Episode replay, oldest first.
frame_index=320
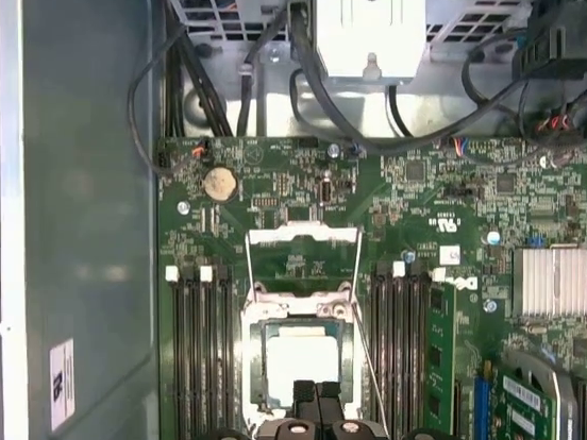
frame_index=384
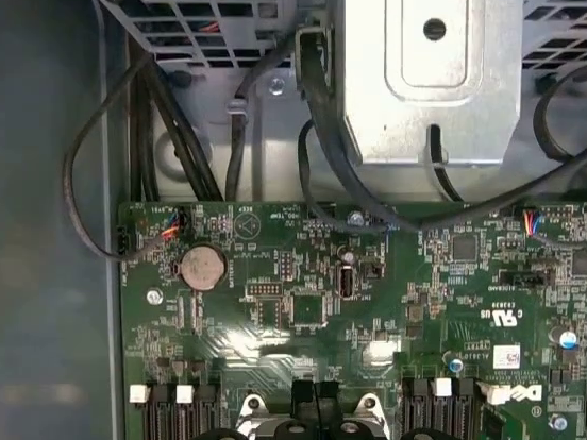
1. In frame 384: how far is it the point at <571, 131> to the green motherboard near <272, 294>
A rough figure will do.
17cm
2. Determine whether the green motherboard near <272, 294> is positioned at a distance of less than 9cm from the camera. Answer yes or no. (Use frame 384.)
No
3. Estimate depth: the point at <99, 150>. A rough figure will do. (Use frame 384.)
18cm
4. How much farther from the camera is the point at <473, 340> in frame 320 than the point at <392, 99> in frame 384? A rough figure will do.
15cm
